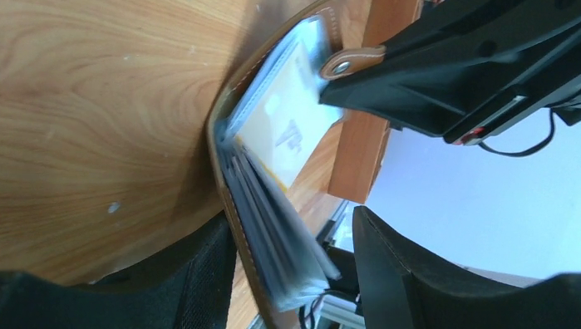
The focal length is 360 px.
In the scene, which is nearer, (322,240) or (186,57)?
(186,57)

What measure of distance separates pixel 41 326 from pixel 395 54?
0.18 meters

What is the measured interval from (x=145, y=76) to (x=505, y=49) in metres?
0.15

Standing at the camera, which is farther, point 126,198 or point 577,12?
point 577,12

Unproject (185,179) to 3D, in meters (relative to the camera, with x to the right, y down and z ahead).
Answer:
(-0.039, 0.005, 0.134)

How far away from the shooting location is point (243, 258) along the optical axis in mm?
119

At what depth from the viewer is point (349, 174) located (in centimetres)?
44.9

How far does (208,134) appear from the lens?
13.7cm

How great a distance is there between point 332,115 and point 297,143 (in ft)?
0.11

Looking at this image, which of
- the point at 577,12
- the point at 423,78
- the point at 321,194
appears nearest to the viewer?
the point at 577,12

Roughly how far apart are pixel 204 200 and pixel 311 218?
0.26m

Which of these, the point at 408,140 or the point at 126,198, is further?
the point at 408,140

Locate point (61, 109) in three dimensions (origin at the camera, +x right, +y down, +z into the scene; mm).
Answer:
(-50, -12, 79)

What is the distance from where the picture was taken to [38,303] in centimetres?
3.7

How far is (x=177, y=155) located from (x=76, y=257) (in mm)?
45

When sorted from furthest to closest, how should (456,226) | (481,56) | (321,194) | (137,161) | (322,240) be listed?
(456,226) → (322,240) → (321,194) → (481,56) → (137,161)

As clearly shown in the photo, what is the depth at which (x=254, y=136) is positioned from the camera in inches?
6.13

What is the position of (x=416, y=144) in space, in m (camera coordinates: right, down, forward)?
(0.257, -0.041, 0.723)

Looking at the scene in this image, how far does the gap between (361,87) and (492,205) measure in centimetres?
64.0

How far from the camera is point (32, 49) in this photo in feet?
0.23

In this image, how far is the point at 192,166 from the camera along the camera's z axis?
136mm

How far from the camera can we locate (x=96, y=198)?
0.10m

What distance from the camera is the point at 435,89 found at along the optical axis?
0.19 m
